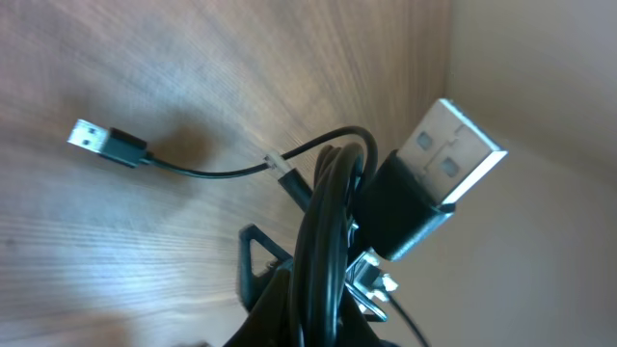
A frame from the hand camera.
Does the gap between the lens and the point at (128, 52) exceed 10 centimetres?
Yes.
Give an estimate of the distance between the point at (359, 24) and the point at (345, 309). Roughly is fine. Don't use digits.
Thirty-six centimetres.
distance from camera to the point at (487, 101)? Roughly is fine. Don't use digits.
Seventy-three centimetres.
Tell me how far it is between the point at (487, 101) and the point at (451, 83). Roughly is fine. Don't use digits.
Nine centimetres.
